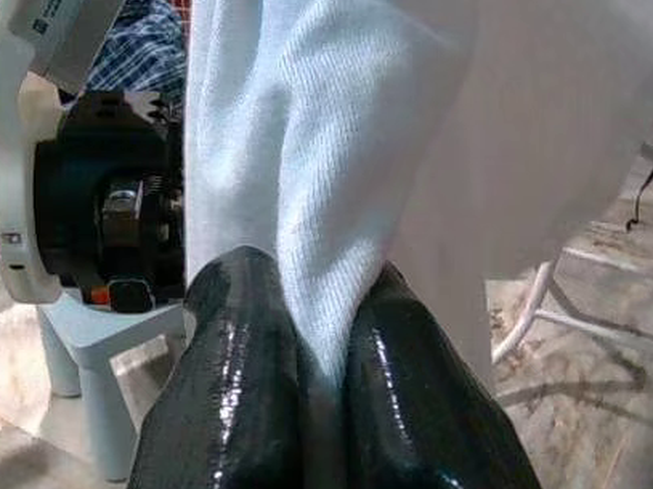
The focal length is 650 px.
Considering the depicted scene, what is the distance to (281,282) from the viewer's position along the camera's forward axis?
0.076 metres

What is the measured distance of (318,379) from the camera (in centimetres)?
6.9

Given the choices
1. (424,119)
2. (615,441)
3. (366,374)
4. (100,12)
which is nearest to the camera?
(366,374)

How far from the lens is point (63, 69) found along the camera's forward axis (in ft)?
0.574

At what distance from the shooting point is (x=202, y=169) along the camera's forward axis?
0.108 m

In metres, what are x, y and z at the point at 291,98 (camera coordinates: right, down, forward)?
(-0.005, -0.021, 0.093)

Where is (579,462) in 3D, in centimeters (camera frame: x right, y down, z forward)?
(37.9, 32.9, 101.3)

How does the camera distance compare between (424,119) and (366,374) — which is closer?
(366,374)

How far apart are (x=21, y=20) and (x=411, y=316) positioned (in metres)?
0.137

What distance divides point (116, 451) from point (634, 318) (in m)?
0.965

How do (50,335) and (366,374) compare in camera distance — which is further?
(50,335)

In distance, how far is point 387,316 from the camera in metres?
0.070

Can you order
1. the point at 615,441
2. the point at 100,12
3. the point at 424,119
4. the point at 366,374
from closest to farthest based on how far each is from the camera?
the point at 366,374, the point at 424,119, the point at 100,12, the point at 615,441

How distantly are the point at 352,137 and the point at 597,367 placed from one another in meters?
1.198

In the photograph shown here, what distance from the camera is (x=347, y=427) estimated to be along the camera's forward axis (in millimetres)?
67

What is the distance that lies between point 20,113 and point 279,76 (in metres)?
0.109

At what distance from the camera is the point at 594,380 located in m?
1.142

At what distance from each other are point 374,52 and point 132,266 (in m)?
0.128

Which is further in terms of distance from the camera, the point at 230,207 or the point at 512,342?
the point at 512,342

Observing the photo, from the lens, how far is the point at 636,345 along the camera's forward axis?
41.44 inches

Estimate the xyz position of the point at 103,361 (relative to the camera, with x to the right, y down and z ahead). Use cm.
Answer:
(-30.9, 16.2, 87.3)

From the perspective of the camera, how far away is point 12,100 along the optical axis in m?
0.169

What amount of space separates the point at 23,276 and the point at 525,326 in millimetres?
991
